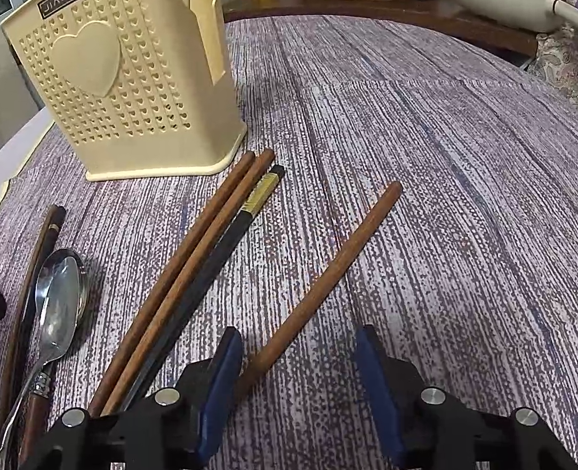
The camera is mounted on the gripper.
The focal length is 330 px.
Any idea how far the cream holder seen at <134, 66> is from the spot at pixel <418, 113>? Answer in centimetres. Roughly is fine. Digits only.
20
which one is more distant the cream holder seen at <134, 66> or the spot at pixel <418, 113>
spot at pixel <418, 113>
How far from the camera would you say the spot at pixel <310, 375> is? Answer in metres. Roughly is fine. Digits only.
0.12
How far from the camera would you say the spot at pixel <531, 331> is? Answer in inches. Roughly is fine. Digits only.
4
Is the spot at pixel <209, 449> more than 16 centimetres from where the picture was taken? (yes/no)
no
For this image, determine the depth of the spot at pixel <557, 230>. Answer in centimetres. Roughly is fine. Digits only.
14
